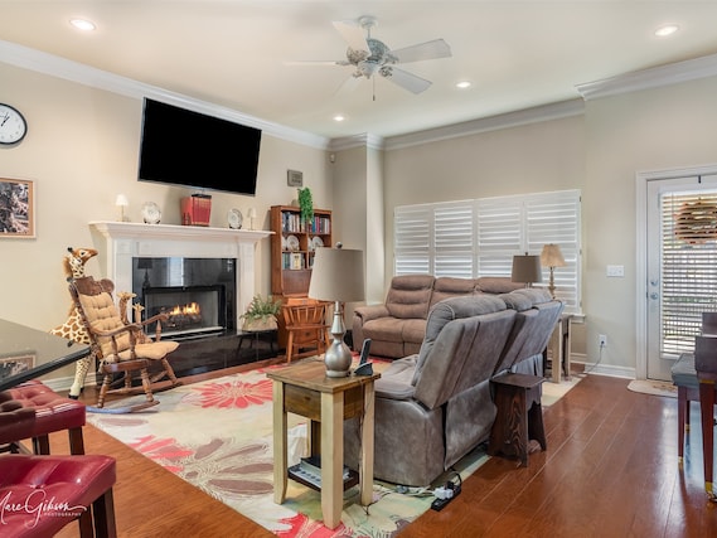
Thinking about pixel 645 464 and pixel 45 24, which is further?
pixel 45 24

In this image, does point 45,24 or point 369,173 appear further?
point 369,173

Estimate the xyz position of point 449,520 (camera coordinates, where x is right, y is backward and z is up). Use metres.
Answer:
(0.42, -2.15, -1.17)

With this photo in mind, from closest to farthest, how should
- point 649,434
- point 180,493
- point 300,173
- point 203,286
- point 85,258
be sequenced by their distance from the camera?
point 180,493 → point 649,434 → point 85,258 → point 203,286 → point 300,173

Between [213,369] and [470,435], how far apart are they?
3285mm

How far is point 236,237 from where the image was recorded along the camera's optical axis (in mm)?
5604

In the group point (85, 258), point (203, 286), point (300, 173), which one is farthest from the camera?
point (300, 173)

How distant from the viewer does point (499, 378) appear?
2.81 metres

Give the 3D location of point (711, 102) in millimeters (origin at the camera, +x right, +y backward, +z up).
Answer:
(3225, -4200, 1520)

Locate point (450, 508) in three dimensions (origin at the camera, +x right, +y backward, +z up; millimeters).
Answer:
(449, -2255, -1169)

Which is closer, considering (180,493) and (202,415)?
(180,493)

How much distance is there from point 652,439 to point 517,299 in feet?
4.56

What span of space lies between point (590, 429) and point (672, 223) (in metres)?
2.32

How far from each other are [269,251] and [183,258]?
126 centimetres

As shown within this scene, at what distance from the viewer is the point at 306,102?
208 inches

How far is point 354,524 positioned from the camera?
6.93 feet

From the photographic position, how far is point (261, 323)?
561cm

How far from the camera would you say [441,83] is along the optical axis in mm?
4723

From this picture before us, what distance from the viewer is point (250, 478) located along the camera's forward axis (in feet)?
8.54

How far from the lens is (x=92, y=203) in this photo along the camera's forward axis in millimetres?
4506

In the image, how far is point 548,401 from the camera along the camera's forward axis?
3.98 metres

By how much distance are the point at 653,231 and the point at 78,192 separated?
18.2ft

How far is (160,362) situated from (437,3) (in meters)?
3.98
